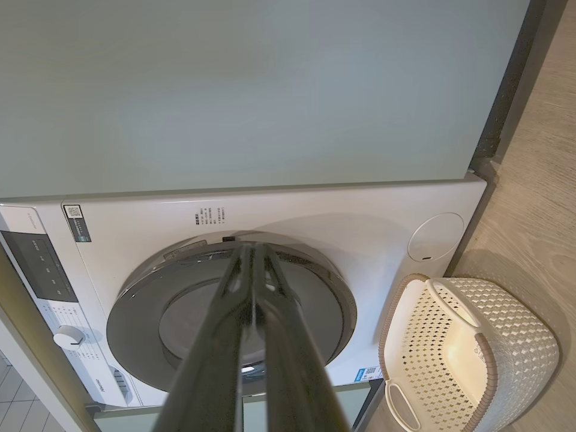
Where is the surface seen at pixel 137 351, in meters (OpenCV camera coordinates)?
(-0.302, 0.274, 0.558)

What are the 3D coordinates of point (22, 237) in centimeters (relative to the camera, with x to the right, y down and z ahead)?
(-40.7, 3.3, 40.1)

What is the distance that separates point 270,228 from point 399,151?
231 millimetres

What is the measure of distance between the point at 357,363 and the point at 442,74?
66.7 cm

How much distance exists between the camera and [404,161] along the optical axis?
470 millimetres

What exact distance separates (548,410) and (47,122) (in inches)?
32.04

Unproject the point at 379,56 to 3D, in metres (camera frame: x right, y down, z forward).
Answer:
(0.115, -0.203, 0.382)

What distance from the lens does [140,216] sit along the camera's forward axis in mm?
418

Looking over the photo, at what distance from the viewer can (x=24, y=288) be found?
47.6 cm

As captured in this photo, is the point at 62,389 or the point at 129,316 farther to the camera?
the point at 62,389

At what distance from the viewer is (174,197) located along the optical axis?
0.42 metres

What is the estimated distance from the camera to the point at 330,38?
358mm

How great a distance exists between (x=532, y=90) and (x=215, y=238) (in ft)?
1.80

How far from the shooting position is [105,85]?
1.063 ft

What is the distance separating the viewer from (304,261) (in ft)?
1.59

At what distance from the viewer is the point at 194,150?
388 millimetres

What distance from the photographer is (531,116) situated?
484 millimetres

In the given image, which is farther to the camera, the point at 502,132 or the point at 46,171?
the point at 502,132

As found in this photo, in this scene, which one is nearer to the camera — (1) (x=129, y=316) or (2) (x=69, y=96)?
(2) (x=69, y=96)

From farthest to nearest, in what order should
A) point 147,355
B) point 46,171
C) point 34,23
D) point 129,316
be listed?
point 147,355 > point 129,316 > point 46,171 > point 34,23

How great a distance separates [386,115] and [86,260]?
50.7 cm

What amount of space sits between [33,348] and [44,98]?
0.49 m

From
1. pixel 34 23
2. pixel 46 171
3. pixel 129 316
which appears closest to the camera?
pixel 34 23
